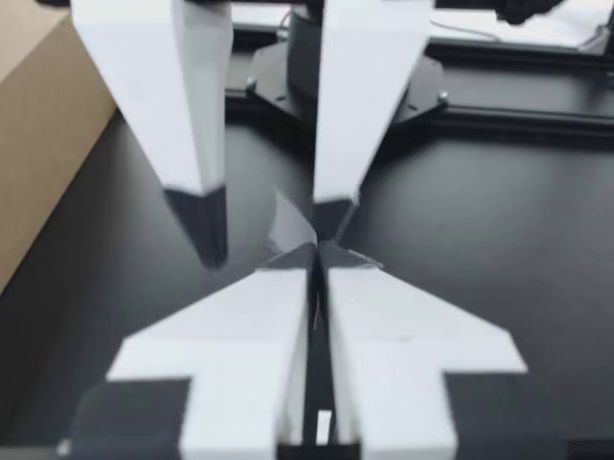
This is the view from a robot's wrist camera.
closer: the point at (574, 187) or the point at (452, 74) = point at (574, 187)
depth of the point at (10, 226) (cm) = 40.8
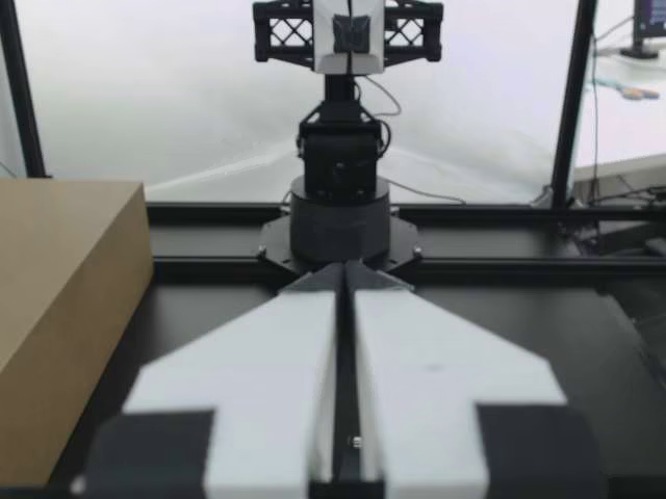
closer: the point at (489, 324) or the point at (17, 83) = point at (489, 324)
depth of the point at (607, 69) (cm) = 172.9
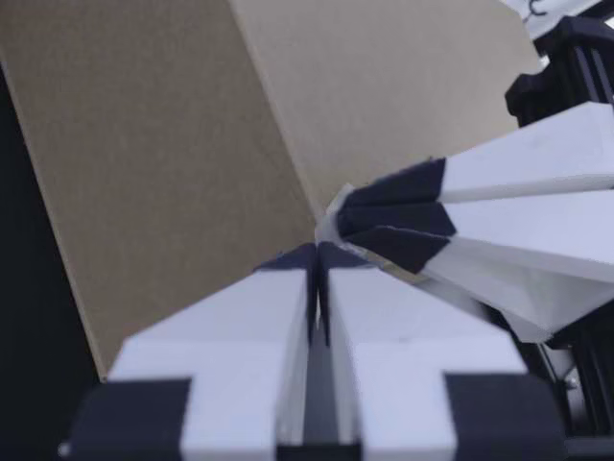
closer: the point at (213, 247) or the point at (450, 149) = point at (213, 247)
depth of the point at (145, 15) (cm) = 20.7
